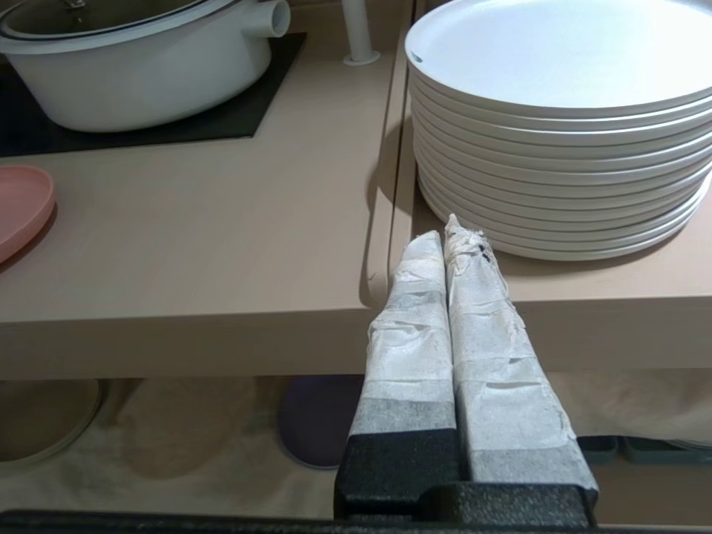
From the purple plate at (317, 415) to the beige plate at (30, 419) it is 0.501 m.
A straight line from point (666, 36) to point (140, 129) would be 0.566 m long.
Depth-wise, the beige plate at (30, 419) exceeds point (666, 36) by 0.545 m.
